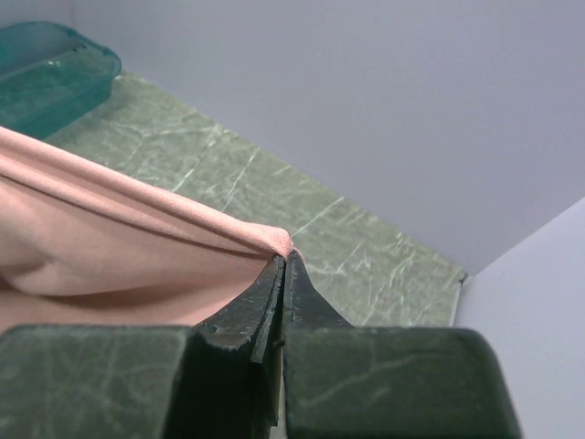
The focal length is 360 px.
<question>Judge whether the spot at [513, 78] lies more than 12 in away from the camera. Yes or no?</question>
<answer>Yes</answer>
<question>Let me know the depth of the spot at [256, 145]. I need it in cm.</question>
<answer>Roughly 89.2 cm</answer>
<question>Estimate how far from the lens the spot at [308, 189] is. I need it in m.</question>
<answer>Roughly 0.852 m</answer>
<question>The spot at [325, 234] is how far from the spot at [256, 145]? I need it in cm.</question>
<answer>Roughly 29.0 cm</answer>
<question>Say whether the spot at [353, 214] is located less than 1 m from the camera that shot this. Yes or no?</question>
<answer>Yes</answer>
